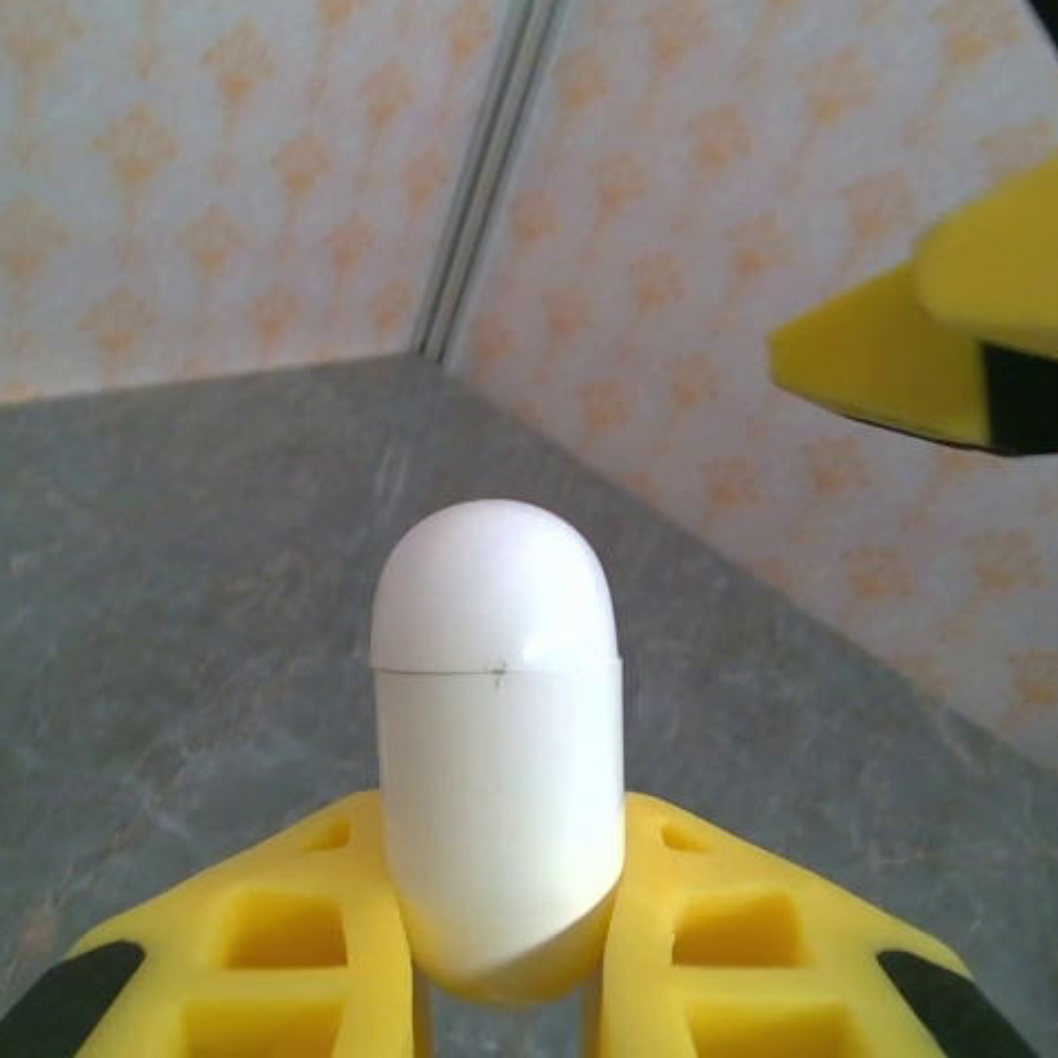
For the shut white charging case seen at (495, 726), the width is 0.020 meters.
The camera is separated from the shut white charging case seen at (495, 726) by 0.066 meters.
The longest measurement of the shut white charging case seen at (495, 726) is around 0.037 meters.
